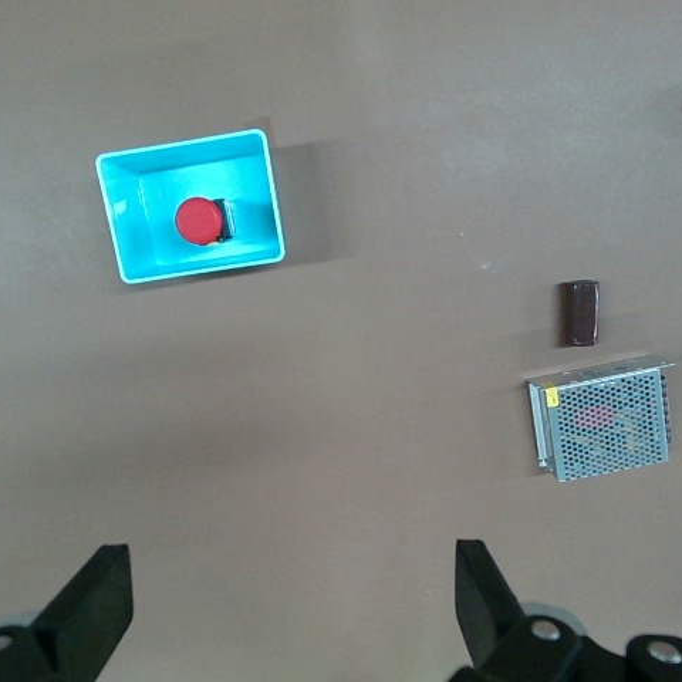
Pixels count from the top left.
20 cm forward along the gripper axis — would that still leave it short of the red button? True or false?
True
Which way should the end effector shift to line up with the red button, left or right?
Left
